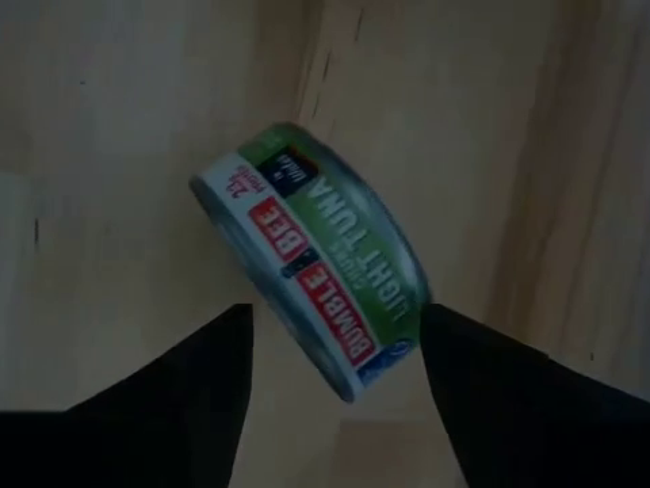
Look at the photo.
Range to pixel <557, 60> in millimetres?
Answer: The camera is 209 mm from pixel <557, 60>.
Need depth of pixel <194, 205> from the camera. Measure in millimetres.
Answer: Approximately 166 mm.
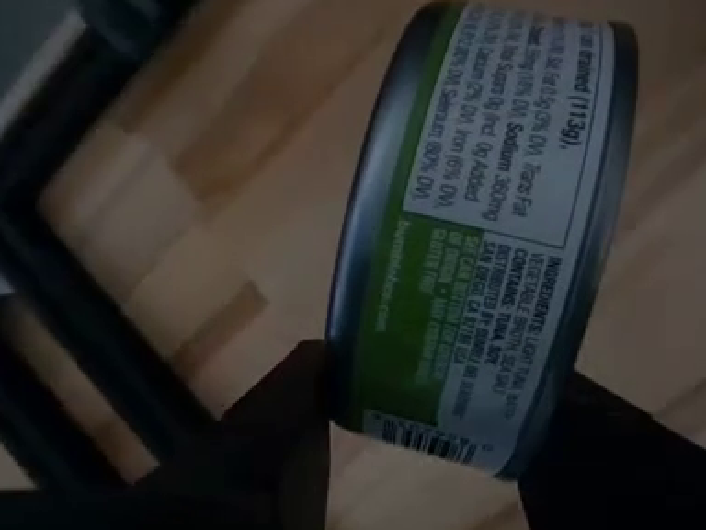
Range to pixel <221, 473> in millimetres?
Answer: The camera is 61 mm from pixel <221, 473>.
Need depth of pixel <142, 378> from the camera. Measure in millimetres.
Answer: Approximately 249 mm.
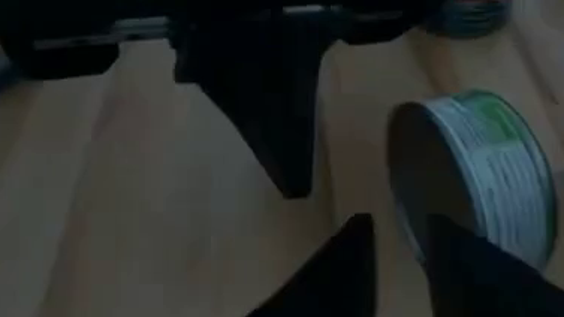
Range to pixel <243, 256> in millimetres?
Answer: The camera is 242 mm from pixel <243, 256>.
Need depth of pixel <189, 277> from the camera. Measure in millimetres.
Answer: Approximately 239 mm.
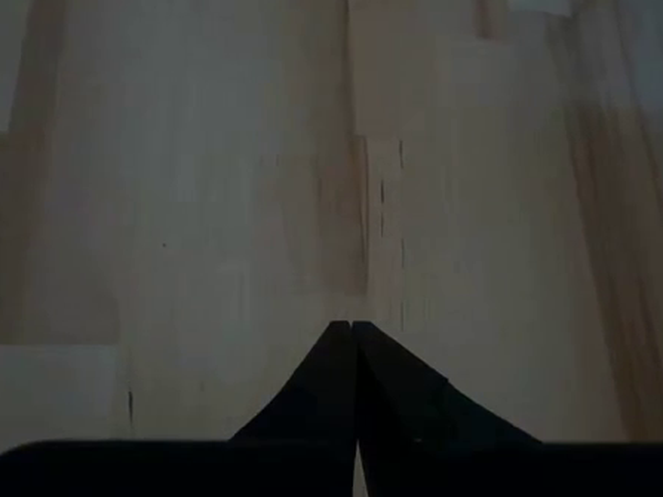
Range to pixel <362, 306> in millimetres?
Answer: The camera is 191 mm from pixel <362, 306>.
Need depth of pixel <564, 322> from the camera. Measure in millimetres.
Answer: Approximately 213 mm.
